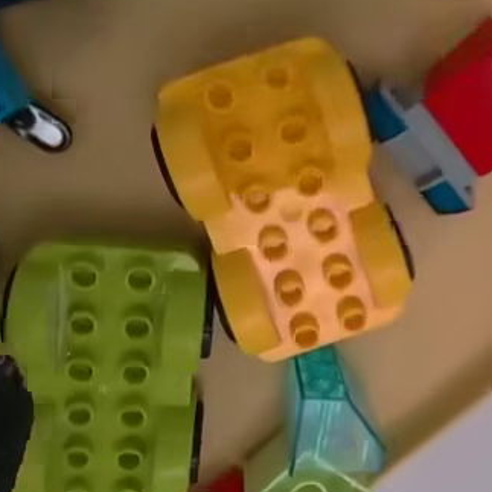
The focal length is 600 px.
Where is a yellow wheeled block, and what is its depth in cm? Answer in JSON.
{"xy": [262, 134], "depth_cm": 17.0}
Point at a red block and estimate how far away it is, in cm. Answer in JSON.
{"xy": [486, 95], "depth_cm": 17.4}
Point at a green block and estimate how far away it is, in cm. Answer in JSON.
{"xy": [104, 325], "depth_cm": 18.1}
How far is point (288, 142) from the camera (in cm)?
17.1
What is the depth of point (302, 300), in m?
0.186
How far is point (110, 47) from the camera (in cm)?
18.1
